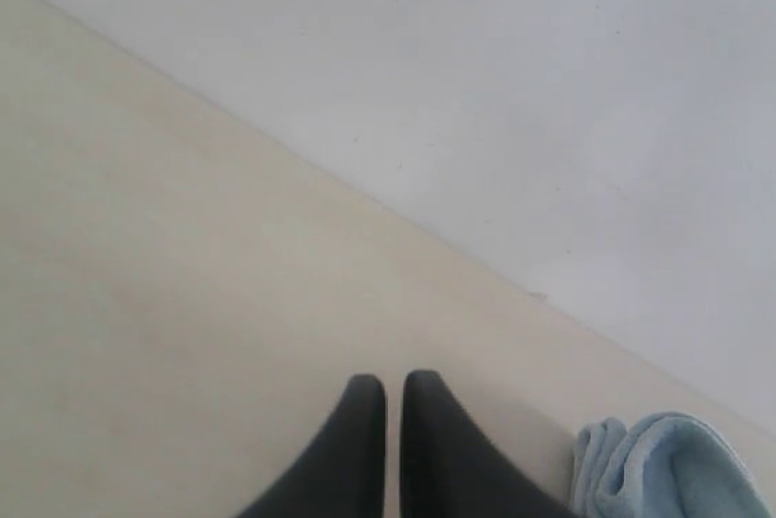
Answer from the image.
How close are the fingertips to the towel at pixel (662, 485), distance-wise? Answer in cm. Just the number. 36.3
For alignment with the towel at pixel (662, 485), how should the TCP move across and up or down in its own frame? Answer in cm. 16.5 to the right / 20.2 down
